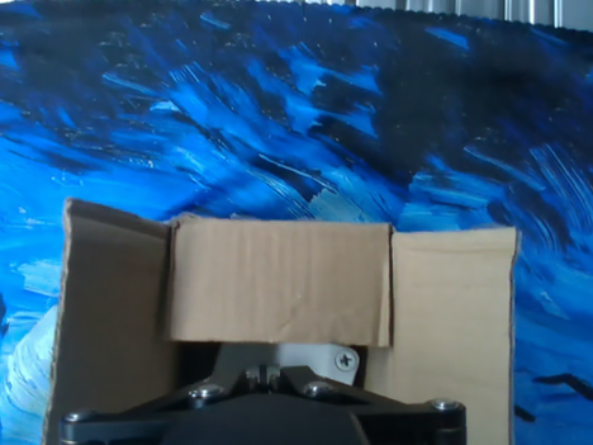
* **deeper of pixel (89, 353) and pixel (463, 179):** Pixel (463, 179)
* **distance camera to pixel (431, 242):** 10.0 inches
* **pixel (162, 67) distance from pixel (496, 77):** 9.6 inches
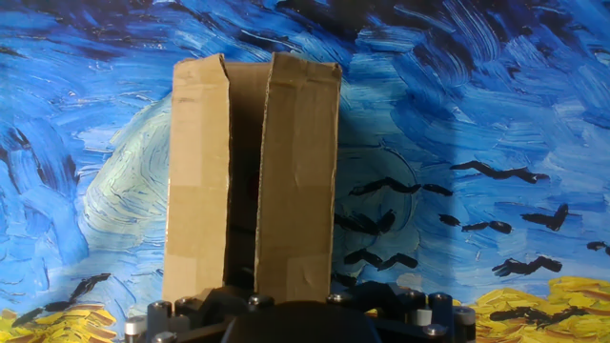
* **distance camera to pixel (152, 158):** 15.7 inches
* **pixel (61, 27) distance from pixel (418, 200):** 14.9 inches
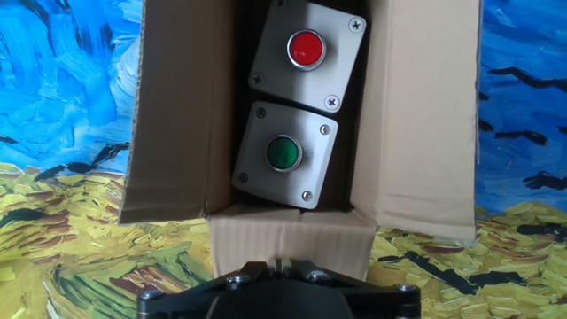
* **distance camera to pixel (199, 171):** 9.5 inches
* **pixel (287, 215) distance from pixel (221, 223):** 1.8 inches
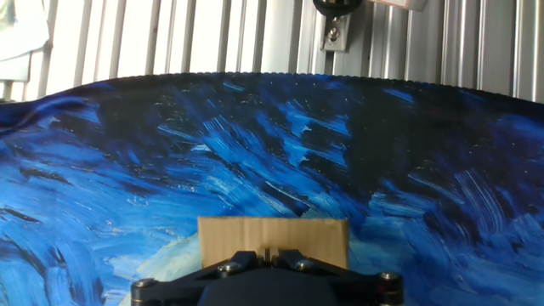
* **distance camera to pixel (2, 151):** 16.1 inches
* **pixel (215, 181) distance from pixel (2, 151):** 9.0 inches
